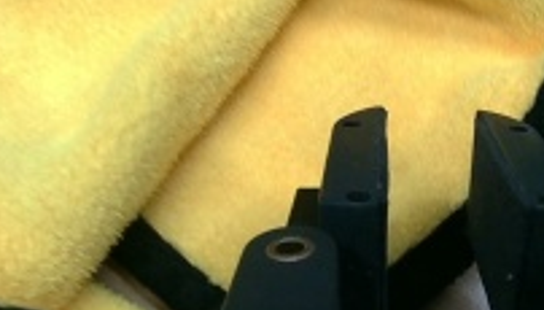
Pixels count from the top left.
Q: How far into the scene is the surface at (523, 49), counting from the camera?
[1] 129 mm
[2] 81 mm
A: 1
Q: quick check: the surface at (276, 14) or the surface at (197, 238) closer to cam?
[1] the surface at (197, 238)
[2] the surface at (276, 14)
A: 1
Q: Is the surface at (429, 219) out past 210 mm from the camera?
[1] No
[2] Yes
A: 1
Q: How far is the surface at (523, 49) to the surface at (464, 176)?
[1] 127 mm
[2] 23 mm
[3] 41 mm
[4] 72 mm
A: 3
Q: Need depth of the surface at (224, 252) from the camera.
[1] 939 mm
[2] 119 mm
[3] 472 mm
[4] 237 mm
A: 2
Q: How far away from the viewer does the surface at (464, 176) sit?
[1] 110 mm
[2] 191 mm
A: 1
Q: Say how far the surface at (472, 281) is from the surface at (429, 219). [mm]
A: 15 mm.
